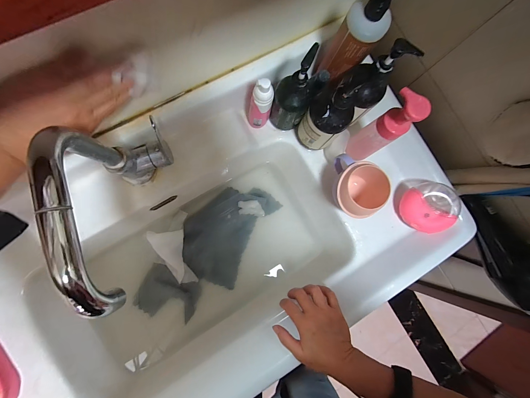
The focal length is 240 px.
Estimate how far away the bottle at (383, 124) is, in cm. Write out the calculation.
Edge pixels: (354, 160), (422, 95)
Physical size ≈ 16.3 cm
Apparent size = √((422 − 354)² + (160 − 95)²) = 94 px
Distance from the camera = focal length × physical size / apparent size = 240 × 16.3 / 94 = 41.6 cm
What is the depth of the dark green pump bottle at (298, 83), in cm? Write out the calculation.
Edge pixels: (311, 46), (293, 128)
Physical size ≈ 14.1 cm
Apparent size = √((311 − 293)² + (128 − 46)²) = 84 px
Distance from the camera = focal length × physical size / apparent size = 240 × 14.1 / 84 = 40.3 cm
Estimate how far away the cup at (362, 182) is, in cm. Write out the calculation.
Edge pixels: (362, 161), (362, 218)
Physical size ≈ 10.8 cm
Apparent size = 218 − 161 = 57 px
Distance from the camera = focal length × physical size / apparent size = 240 × 10.8 / 57 = 45.5 cm
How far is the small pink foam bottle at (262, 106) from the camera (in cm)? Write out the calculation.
Edge pixels: (267, 78), (255, 128)
Physical size ≈ 9.0 cm
Apparent size = √((267 − 255)² + (128 − 78)²) = 51 px
Distance from the camera = focal length × physical size / apparent size = 240 × 9.0 / 51 = 42.4 cm
